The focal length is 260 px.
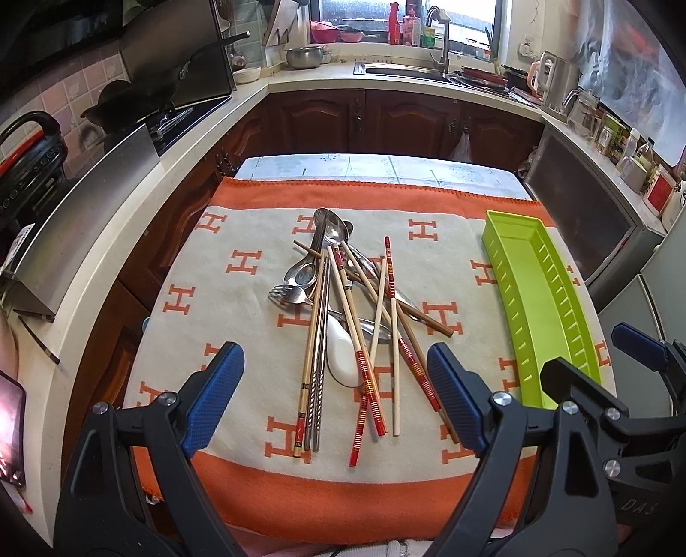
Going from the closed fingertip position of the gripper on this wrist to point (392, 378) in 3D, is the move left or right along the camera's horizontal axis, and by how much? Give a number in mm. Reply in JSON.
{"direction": "right", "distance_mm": 57}

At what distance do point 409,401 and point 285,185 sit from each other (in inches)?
15.59

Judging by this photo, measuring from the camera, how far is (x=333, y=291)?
1.032 ft

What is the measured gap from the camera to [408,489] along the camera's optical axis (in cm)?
17.4

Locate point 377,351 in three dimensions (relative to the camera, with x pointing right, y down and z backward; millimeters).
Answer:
(44, 87, -269)

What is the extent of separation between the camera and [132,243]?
297 mm

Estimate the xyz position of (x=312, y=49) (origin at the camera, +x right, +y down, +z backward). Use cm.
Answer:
(-10.3, -93.4, -83.3)

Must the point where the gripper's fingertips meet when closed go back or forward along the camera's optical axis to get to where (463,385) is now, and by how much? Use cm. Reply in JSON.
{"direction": "back", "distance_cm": 5.0}

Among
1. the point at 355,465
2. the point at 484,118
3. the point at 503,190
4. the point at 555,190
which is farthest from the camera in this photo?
the point at 484,118

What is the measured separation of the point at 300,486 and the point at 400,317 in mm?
205

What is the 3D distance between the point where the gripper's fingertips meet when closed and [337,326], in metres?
0.145

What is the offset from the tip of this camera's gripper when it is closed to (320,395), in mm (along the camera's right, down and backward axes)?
(-15, 89, -107)

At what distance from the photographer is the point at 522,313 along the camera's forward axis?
0.244 meters

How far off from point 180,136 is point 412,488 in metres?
0.708

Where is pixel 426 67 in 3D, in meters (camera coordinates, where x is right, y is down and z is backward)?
(0.459, -1.026, -0.990)

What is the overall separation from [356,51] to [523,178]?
1.002 m

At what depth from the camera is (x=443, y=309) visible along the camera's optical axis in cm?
29.6

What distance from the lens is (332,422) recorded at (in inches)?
8.77

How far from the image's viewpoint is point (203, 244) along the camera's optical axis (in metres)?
0.369

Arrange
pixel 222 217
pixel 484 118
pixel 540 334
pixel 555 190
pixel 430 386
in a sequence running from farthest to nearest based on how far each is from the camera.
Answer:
pixel 484 118 > pixel 555 190 > pixel 222 217 > pixel 540 334 > pixel 430 386

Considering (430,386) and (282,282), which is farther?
(282,282)

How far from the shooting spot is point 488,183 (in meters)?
0.481

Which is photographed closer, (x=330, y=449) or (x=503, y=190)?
(x=330, y=449)

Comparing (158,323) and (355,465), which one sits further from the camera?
(158,323)

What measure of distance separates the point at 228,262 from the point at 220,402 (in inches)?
11.41

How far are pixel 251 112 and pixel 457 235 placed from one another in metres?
0.689

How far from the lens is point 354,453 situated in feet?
0.657
